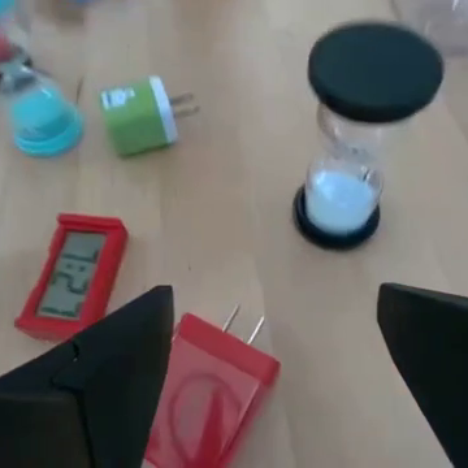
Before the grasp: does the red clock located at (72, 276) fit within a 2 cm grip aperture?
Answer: Nope.
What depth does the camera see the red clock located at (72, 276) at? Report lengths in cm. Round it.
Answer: 21 cm.
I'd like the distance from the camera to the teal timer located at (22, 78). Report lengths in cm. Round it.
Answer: 24 cm.
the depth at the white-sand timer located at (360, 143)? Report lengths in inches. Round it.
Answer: 6 in.
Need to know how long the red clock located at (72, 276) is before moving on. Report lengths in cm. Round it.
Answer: 6 cm.
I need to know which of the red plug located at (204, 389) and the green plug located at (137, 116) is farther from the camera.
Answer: The green plug.
